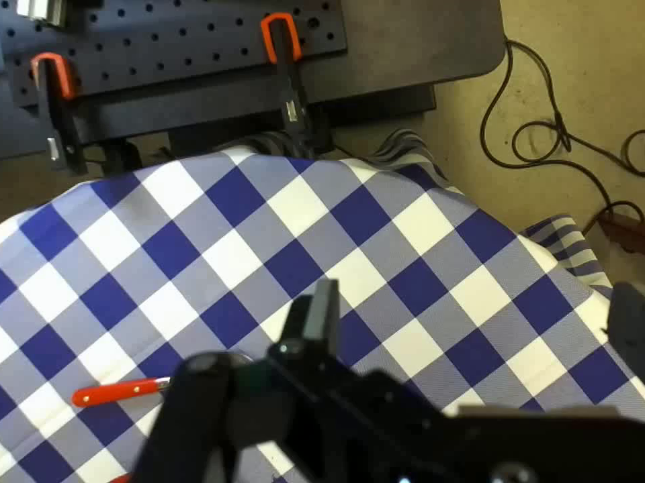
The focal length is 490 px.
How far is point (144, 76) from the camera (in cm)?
44.7
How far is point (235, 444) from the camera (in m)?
0.103
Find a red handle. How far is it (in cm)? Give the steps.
Pixel: (97, 394)
Endpoints: (72, 400), (156, 384)
Span in pixels = √((156 − 72)² + (400 − 384)²) = 86 px
Physical span ≈ 8.7 cm
Depth = focal length × physical span ÷ span in pixels = 490 × 8.7 ÷ 86 = 49.6 cm
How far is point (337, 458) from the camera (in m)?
0.098
